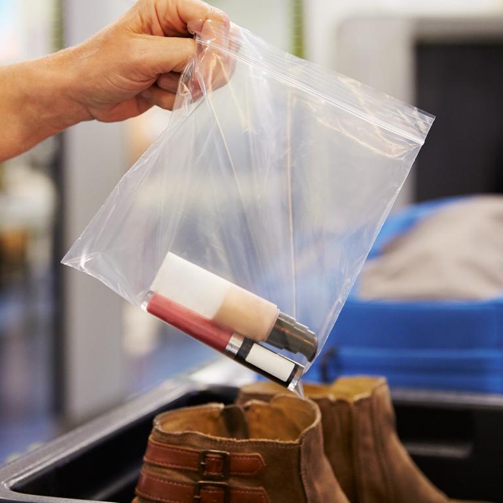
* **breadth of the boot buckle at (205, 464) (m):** 0.021
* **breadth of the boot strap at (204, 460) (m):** 0.018
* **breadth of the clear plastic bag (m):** 0.170
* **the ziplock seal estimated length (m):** 0.178
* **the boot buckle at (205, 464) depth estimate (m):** 0.729
